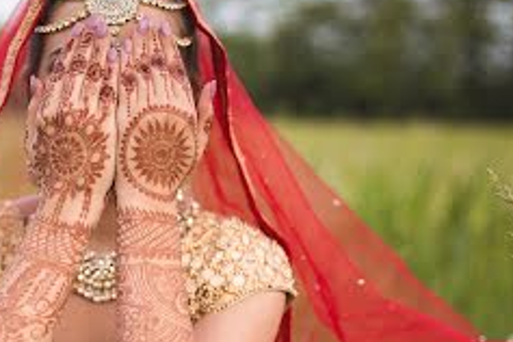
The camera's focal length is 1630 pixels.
If I drew a straight line from the jhumar side headpiece @ <113, 1> to the gold necklace @ <107, 260>, how long would it be (m)?
0.25 m
Tell me how far into the scene the jhumar side headpiece @ <113, 1> sits, measured from the camera. (in m)
1.54 m
How much distance lies between the gold blouse sleeve @ <237, 265> and point <330, 215>, point to point (m)?
0.19 m
How far back from the lens is point <33, 330> (m)?
1.47 m
